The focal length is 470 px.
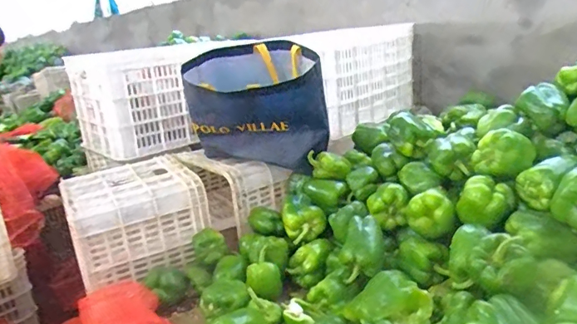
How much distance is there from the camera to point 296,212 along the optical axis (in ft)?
3.390

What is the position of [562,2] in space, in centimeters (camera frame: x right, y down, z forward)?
(75.1, -43.7, 128.7)

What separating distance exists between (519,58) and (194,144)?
1022 millimetres

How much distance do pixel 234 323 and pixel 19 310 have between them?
95.2 centimetres

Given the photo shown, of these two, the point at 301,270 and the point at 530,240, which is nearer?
the point at 530,240

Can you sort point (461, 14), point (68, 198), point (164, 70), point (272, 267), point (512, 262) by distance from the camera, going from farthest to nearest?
1. point (461, 14)
2. point (164, 70)
3. point (68, 198)
4. point (272, 267)
5. point (512, 262)

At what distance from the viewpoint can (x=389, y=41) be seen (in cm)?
144.0

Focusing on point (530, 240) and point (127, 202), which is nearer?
point (530, 240)

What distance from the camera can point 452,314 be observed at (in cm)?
71.7

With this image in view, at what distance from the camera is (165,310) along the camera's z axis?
1.021 metres

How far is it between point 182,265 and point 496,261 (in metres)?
0.680

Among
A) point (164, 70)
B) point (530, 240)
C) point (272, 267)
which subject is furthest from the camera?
point (164, 70)

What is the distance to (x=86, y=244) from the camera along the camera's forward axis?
39.52 inches

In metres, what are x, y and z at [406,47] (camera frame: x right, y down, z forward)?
(0.382, -0.371, 1.523)

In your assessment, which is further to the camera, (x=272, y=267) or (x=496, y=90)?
(x=496, y=90)

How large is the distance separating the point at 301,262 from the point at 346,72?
0.568 m

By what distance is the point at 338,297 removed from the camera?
0.889 m

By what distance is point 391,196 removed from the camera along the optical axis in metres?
0.973

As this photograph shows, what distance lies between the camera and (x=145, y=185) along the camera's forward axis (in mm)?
1103

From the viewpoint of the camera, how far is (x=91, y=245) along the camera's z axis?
1010 millimetres

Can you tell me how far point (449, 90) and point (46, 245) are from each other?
4.686 ft

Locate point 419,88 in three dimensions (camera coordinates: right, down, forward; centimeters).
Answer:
(46.7, -26.2, 167.3)

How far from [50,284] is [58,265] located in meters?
0.090
